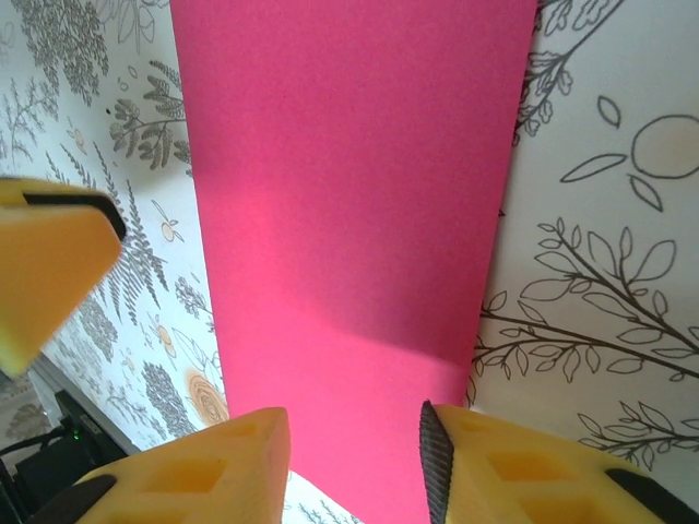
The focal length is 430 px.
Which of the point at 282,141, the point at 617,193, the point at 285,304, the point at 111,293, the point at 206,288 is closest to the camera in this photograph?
the point at 617,193

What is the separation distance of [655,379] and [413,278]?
0.155 ft

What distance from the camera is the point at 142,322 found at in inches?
8.91

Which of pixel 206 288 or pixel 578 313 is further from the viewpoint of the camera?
pixel 206 288

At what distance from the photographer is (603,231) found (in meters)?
0.067

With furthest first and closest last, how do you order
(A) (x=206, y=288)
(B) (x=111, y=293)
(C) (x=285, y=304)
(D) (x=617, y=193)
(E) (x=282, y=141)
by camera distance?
(B) (x=111, y=293) → (A) (x=206, y=288) → (C) (x=285, y=304) → (E) (x=282, y=141) → (D) (x=617, y=193)

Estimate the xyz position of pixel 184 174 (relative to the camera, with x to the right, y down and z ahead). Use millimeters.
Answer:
(-57, -30, 144)

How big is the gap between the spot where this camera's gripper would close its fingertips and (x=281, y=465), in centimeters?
1.9

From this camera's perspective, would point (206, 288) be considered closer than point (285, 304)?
No

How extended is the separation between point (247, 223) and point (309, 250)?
0.026 m

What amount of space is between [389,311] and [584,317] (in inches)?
1.70

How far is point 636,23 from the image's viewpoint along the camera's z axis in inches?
2.20

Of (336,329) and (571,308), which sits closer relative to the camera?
(571,308)

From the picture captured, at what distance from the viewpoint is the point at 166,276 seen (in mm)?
183

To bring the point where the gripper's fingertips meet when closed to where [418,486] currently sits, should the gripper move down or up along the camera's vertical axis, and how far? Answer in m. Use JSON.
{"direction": "down", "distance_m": 0.028}

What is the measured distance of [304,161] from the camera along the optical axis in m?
0.104

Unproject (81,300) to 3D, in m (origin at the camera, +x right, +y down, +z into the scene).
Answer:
(-0.067, 0.010, 0.104)

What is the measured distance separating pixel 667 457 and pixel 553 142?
0.190 feet

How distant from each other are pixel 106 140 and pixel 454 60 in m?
0.158

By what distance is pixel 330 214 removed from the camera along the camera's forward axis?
10.4 centimetres

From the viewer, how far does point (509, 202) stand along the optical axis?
0.075 metres

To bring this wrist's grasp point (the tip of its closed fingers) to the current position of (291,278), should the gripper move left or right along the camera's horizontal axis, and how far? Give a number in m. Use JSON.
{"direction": "left", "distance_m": 0.019}

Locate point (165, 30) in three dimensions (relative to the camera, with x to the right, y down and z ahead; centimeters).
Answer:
(-5.5, -6.7, 12.3)

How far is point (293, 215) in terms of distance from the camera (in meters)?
0.113

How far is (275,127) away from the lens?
10.7 centimetres

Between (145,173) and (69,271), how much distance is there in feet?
0.235

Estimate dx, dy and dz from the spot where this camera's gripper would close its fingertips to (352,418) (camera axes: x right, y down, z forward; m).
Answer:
(-0.001, 0.012, 0.035)
